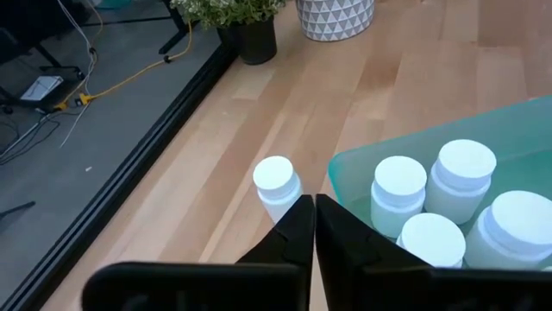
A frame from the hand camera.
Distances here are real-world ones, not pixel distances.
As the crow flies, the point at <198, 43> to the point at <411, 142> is 269 centimeters.
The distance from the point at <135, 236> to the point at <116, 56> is 317 centimeters.
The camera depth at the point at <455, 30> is 41 centimeters.
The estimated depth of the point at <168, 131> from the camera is 41 centimeters.
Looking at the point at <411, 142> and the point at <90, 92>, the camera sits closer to the point at <411, 142>.
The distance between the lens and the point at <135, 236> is 31 centimeters.
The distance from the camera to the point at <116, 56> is 285 centimeters.
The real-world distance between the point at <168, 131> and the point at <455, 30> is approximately 45 centimeters.
